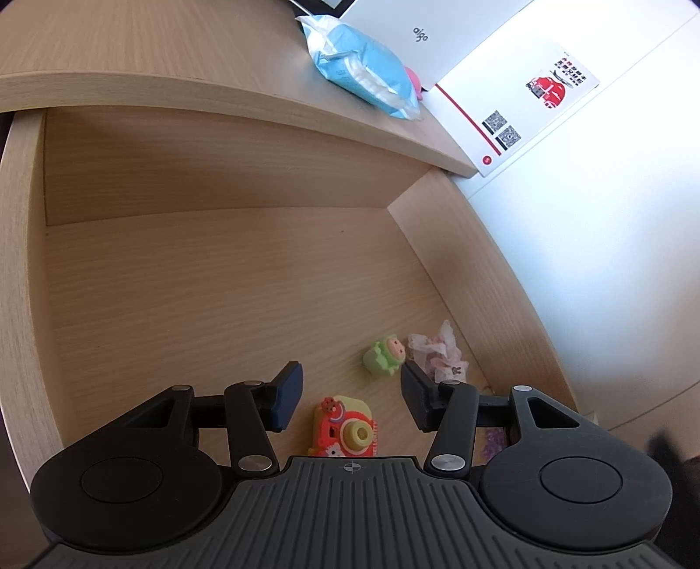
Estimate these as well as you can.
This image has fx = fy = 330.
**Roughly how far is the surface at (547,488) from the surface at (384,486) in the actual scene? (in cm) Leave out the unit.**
3.4

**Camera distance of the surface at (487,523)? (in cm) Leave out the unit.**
4.3

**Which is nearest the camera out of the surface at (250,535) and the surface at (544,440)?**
surface at (250,535)

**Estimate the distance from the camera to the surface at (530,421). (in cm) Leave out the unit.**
7.0

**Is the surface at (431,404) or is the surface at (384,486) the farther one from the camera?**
surface at (431,404)

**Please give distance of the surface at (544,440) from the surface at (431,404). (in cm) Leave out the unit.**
4.2

